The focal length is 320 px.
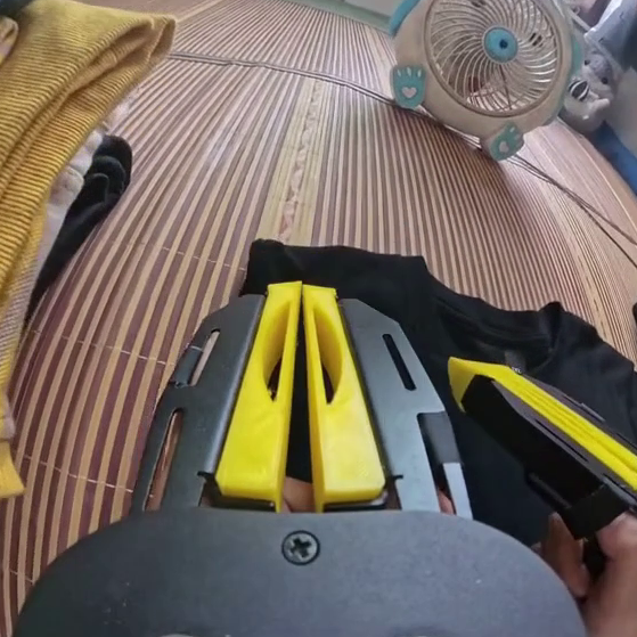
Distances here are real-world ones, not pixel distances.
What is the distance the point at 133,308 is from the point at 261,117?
28.7 centimetres

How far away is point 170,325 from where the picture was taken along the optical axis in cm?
20.9

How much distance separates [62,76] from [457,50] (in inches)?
22.14

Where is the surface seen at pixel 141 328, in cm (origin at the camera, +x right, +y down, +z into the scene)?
(-12.2, 0.8, 20.2)

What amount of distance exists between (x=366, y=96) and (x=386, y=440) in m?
0.573

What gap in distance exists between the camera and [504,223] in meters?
0.410

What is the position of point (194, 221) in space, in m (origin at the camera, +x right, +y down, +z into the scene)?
(-0.105, -0.081, 0.251)

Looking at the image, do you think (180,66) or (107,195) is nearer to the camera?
(107,195)

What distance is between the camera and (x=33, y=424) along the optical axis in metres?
0.152

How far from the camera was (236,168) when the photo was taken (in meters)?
0.294

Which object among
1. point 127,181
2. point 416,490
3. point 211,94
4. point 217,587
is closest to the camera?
point 217,587

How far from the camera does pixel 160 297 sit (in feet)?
0.706

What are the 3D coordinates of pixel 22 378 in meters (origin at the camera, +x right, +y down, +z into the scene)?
(-0.202, 0.044, 0.161)

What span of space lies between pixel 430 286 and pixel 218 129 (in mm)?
288

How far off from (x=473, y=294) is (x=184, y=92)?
0.446 metres

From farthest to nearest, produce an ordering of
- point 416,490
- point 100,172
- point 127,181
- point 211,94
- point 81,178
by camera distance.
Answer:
point 211,94
point 127,181
point 100,172
point 81,178
point 416,490

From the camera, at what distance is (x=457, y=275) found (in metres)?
0.323

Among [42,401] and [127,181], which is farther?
[127,181]

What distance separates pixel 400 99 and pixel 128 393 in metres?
0.564

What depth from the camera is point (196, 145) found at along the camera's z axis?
0.296 metres

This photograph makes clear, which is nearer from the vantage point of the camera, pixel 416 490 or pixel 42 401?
pixel 416 490

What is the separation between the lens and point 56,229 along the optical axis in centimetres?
14.2

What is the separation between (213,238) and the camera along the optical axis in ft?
0.821
